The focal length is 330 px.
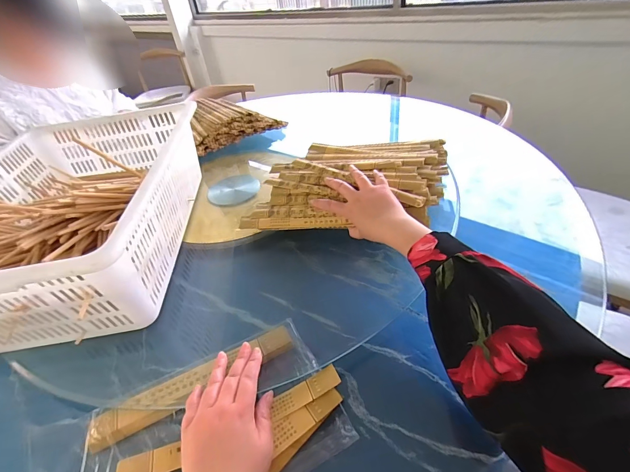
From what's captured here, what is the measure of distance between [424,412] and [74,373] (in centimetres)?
47.4

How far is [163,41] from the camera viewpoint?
1.958 m

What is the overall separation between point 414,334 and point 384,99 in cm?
142.2

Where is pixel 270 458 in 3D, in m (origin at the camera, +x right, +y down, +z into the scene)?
(-0.047, 0.233, 0.343)

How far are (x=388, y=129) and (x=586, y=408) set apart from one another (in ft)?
5.314

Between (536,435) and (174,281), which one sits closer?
(536,435)

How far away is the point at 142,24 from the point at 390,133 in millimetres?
1537

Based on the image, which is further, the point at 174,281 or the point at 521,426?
the point at 174,281

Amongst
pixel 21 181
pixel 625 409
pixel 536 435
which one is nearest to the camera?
pixel 625 409

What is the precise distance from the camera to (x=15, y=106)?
2.818 feet

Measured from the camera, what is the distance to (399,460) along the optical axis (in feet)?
1.142

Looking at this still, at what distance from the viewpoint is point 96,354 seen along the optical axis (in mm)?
483

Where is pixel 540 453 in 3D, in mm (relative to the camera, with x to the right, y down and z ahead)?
(193, 186, 280)

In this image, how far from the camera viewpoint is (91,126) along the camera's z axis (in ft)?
2.231

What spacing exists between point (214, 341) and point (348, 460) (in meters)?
0.366

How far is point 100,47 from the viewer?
1.813 metres

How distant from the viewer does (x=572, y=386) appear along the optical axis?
0.842 ft

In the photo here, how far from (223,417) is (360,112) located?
165.0cm

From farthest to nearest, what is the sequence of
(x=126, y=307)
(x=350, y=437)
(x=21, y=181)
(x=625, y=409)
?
(x=21, y=181) → (x=126, y=307) → (x=350, y=437) → (x=625, y=409)

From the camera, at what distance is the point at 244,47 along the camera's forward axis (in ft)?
6.478

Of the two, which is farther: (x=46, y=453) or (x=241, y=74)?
(x=241, y=74)

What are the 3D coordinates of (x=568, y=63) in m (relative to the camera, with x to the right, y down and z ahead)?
(0.851, -0.577, 1.097)

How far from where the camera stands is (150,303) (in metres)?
0.466
